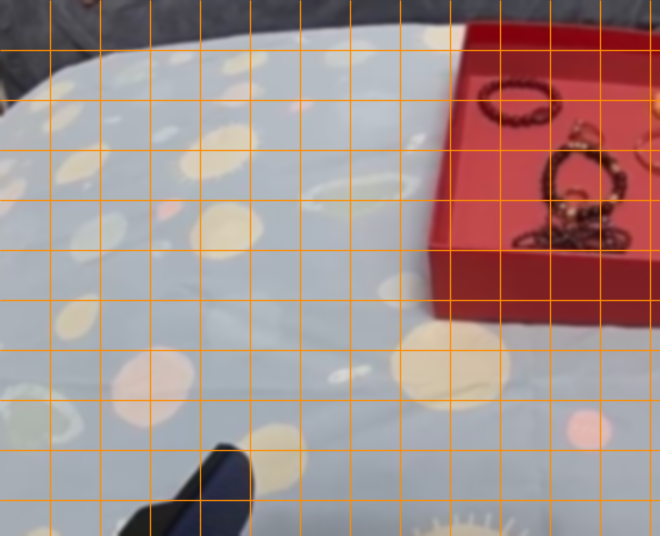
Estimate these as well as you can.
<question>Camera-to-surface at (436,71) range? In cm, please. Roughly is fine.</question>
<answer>42</answer>
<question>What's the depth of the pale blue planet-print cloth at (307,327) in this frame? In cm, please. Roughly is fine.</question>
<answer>28</answer>
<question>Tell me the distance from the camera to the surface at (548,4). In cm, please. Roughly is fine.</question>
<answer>77</answer>
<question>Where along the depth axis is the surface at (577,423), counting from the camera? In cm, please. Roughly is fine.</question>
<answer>21</answer>
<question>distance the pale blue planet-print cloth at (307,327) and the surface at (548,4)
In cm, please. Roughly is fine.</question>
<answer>75</answer>
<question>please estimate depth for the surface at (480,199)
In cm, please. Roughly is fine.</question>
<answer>31</answer>
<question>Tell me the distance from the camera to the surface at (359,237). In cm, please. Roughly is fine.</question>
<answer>31</answer>
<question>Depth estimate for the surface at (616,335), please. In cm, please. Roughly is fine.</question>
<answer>23</answer>
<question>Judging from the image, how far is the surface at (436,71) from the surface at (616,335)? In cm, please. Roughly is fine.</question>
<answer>27</answer>
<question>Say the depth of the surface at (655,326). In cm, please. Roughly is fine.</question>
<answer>23</answer>
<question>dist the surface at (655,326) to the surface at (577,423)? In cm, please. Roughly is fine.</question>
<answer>7</answer>
